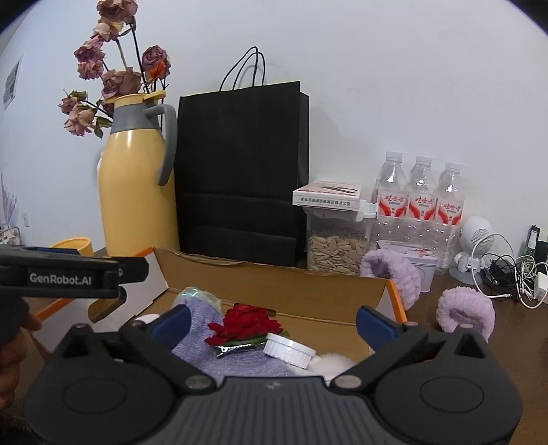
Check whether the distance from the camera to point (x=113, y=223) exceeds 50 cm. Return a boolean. False
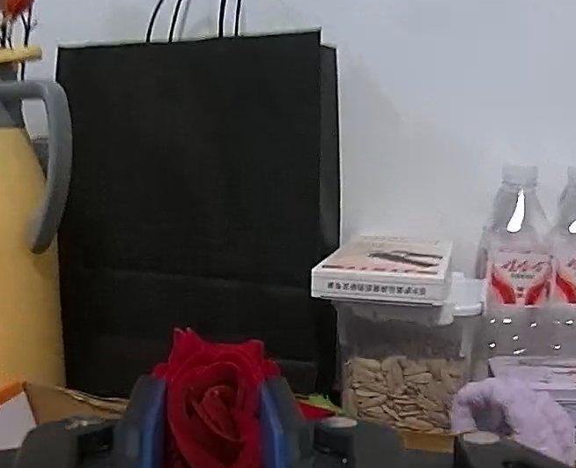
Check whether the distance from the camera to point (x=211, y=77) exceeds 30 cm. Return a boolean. True
